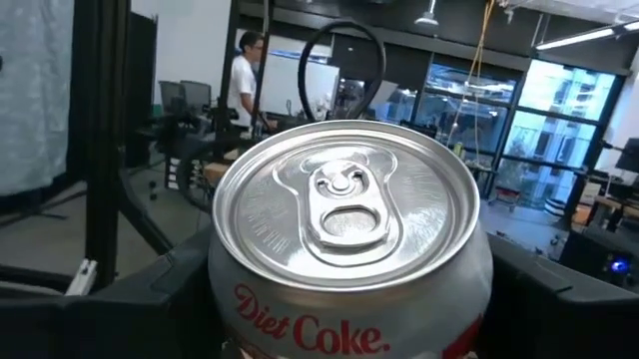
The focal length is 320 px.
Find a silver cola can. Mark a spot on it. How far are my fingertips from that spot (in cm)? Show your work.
Where the fingertips would meet: at (348, 231), depth ≈ 10.9 cm
Silver cola can: at (351, 259), depth ≈ 6.2 cm
Forward = object depth - fingertip depth = 6.2 - 10.9 = -4.7 cm
Right of the fingertips ≈ -0.4 cm
Down from the fingertips ≈ -0.2 cm
Straight-line distance = √(forward² + right² + down²) = √((-4.7)² + (-0.4)² + (-0.2)²) = 4.7 cm
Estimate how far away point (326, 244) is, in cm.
6.5
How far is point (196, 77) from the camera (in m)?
3.281
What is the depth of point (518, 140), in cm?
430.9
